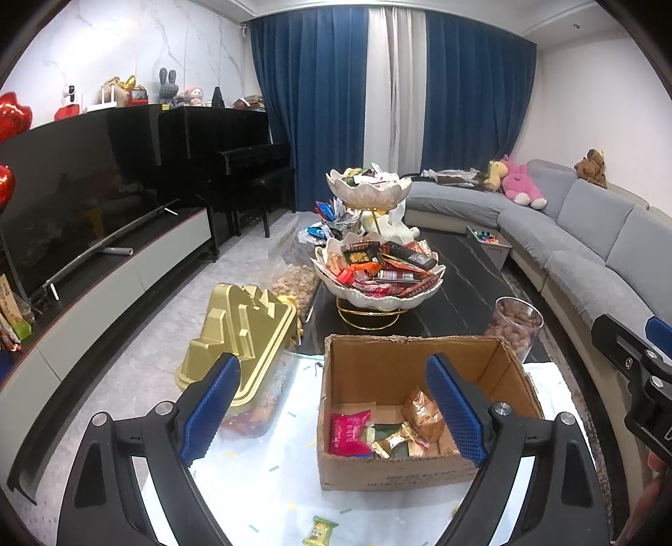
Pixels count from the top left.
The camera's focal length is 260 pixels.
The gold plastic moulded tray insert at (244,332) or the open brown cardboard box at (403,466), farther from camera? The gold plastic moulded tray insert.
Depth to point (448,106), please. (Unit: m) Looks like 1.886 m.
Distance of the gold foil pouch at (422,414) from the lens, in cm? Maybe 29.7 cm.
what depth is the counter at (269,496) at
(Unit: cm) 24.2 cm from the camera.
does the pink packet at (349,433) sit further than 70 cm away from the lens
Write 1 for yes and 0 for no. 0
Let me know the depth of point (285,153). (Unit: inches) Maybe 89.4 in.
